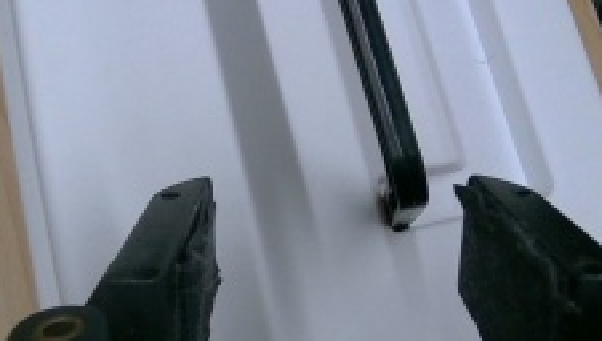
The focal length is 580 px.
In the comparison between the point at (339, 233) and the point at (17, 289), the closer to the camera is the point at (339, 233).
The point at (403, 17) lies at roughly 6.8 inches from the camera.
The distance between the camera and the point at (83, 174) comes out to 5.2 inches.
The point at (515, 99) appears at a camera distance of 7.0 inches.
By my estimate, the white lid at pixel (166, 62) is 5.7 inches from the camera.
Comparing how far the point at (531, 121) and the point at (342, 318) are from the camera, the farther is the point at (531, 121).
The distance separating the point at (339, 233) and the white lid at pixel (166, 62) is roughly 2.4 inches.
